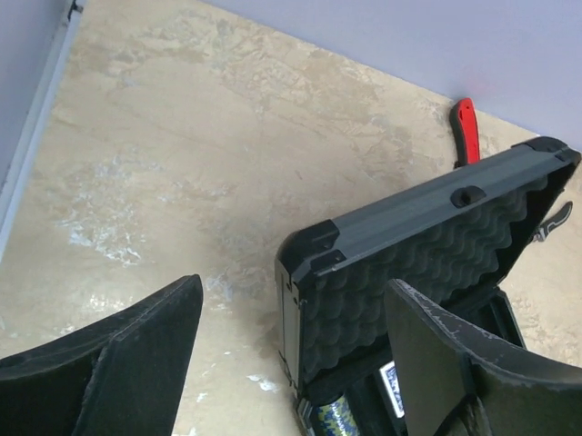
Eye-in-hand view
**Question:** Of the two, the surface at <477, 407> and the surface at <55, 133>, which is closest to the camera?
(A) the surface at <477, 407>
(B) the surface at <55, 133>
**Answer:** A

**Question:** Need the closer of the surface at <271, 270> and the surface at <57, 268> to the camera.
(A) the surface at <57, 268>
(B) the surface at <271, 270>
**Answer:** A

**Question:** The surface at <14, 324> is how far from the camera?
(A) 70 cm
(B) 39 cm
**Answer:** B

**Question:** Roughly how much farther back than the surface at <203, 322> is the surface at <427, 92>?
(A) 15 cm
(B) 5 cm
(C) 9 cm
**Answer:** A

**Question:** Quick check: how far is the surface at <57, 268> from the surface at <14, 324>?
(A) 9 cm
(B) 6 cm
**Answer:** B

